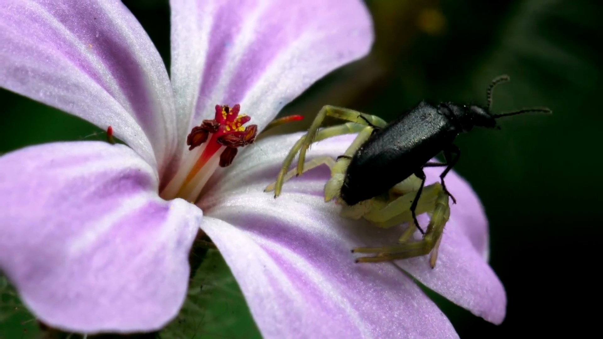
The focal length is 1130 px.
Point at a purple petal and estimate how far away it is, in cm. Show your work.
Location: (349, 234)
Edges: (216, 181), (498, 280)
Size in pixels = √((498 - 216)² + (280 - 181)²) = 299 px
Real size ≈ 1.0 cm
Distance from the camera = focal length × real size / size in pixels = 1130 × 1.0 / 299 = 3.8 cm
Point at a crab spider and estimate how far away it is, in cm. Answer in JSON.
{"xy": [378, 203], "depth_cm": 3.7}
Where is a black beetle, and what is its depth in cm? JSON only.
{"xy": [415, 146], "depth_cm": 3.6}
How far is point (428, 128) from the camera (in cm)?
3.6
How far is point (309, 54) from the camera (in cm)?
4.3
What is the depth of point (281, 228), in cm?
3.8
